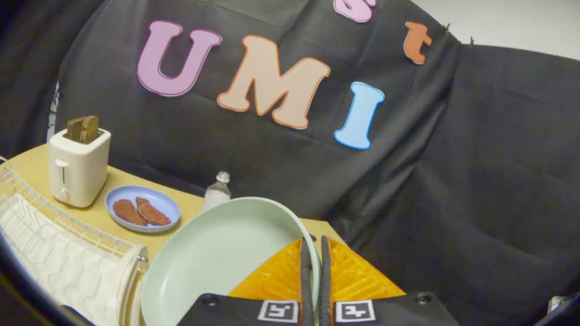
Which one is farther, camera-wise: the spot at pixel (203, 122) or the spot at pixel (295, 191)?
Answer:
the spot at pixel (295, 191)
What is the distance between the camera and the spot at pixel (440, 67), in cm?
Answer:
94.5 centimeters
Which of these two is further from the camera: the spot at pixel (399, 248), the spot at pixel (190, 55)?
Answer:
the spot at pixel (399, 248)
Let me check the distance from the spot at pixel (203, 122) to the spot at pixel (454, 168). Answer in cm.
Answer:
107.9 centimeters
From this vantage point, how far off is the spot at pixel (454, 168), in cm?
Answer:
85.6 centimeters
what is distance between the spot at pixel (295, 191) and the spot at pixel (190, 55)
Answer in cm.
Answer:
70.7 centimeters
